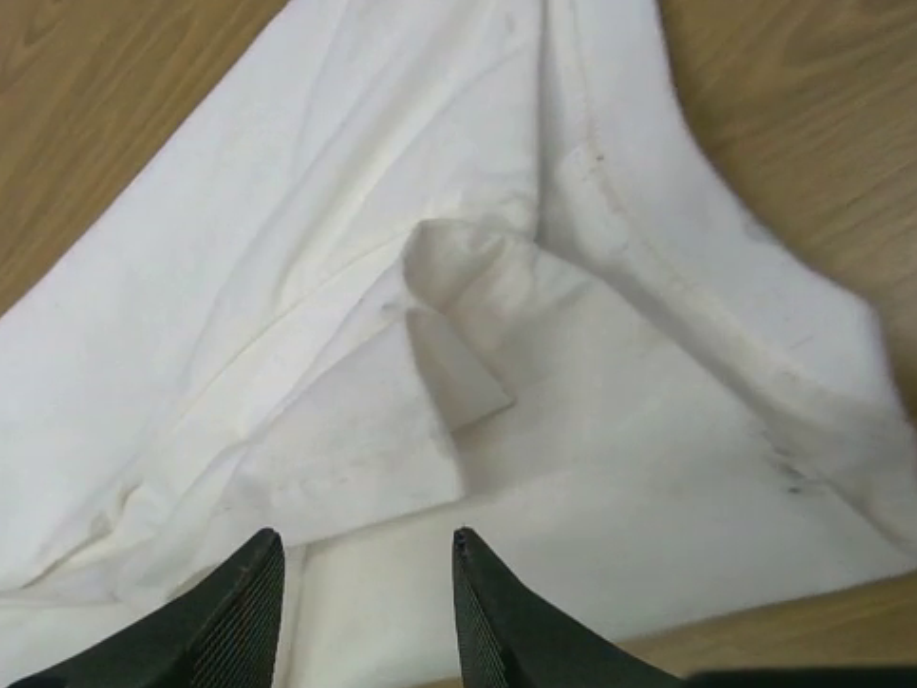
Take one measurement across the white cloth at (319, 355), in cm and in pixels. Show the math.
Actual size ≈ 22.6 cm
Endpoints: (246, 54), (400, 686)
Apparent size = √((400 − 246)² + (686 − 54)²) = 650 px
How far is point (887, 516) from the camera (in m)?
0.165
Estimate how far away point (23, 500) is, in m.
0.383
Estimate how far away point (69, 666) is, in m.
0.085
